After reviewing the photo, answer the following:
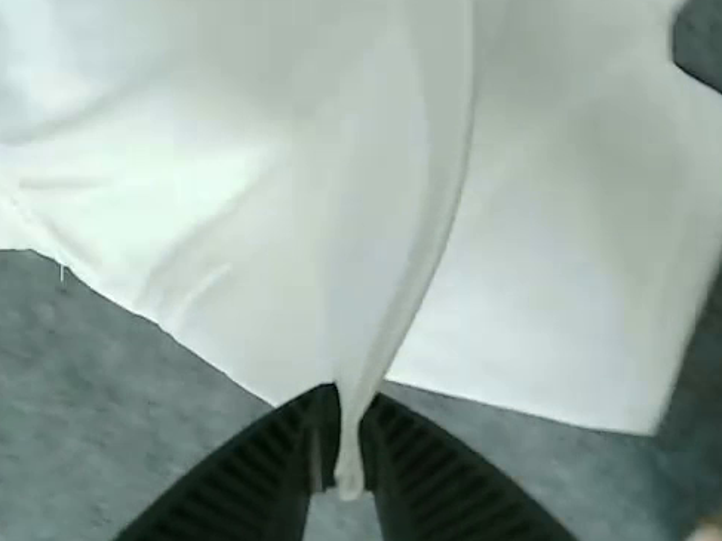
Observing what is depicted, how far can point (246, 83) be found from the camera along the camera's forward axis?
195mm

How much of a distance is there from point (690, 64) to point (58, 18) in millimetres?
180

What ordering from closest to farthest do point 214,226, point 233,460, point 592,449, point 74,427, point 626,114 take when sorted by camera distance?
point 233,460
point 626,114
point 214,226
point 592,449
point 74,427

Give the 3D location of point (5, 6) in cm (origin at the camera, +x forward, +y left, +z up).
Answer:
(20.6, 10.6, 7.9)

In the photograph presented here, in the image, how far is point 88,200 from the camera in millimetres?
208

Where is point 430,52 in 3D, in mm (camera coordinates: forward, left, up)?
(186, -19, 60)

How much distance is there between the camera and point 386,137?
0.191 meters

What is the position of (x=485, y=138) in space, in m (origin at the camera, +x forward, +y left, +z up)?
(0.191, -0.036, 0.038)

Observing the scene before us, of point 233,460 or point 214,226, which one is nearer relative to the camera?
point 233,460

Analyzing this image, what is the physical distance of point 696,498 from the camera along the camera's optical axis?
0.230 m

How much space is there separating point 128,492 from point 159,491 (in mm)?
12

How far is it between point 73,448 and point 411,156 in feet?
0.553

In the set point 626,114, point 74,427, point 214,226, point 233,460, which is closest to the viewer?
point 233,460

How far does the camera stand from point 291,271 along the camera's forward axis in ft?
0.678

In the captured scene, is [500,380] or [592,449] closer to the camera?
[500,380]

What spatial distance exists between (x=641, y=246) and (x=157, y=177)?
14.5 cm

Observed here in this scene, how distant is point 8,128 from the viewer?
20.5cm

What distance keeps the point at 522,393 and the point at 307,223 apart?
86 mm

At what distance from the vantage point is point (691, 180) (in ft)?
0.616

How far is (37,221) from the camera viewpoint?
0.696ft

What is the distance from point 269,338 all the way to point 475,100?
0.096 meters

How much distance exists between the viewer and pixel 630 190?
189 millimetres

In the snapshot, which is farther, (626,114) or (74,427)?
(74,427)
